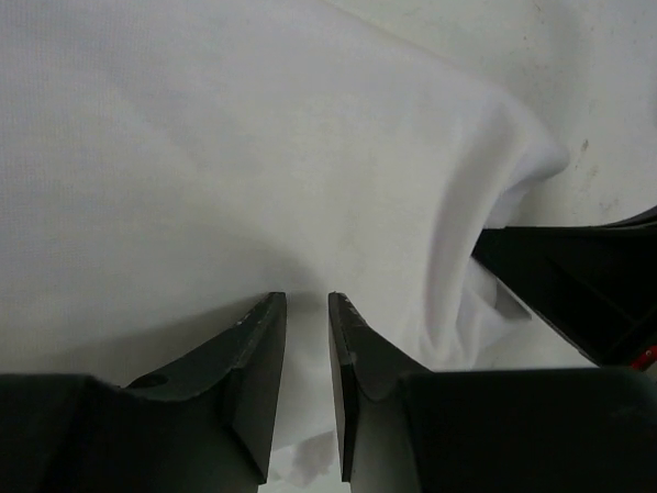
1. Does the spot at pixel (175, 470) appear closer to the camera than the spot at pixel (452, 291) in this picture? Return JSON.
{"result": true}
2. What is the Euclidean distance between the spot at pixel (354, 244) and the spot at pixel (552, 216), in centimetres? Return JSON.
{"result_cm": 18.9}
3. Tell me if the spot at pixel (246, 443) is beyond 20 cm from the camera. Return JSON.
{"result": false}
